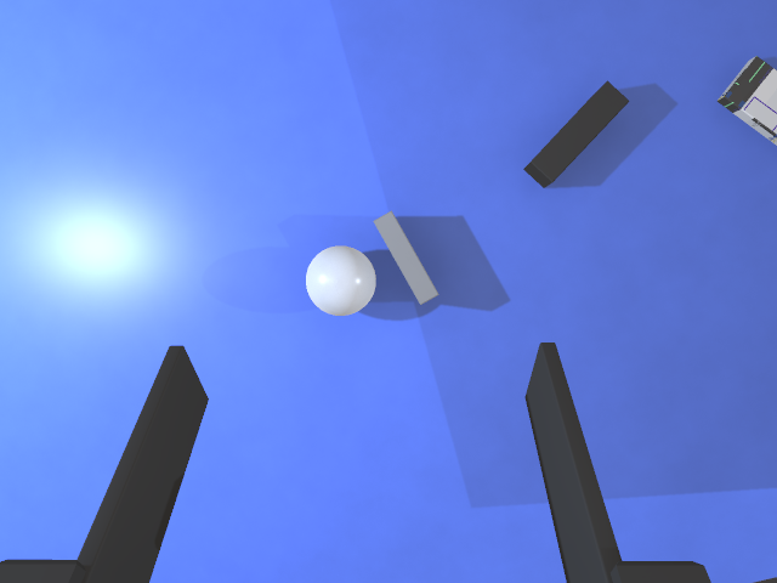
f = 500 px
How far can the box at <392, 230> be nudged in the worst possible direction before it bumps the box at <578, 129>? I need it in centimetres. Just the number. 11.4
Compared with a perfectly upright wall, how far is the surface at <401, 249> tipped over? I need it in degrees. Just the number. 90
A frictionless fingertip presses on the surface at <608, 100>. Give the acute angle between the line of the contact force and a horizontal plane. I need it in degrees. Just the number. 90
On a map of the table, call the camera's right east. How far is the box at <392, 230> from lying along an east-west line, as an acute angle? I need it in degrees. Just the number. 60
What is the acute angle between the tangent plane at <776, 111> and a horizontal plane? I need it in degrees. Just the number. 0
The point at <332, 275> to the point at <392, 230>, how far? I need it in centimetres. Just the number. 5.8
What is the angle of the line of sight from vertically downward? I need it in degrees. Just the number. 4
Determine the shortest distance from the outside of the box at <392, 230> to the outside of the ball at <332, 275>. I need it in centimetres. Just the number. 1.8
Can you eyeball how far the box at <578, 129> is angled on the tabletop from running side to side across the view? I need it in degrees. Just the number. 47
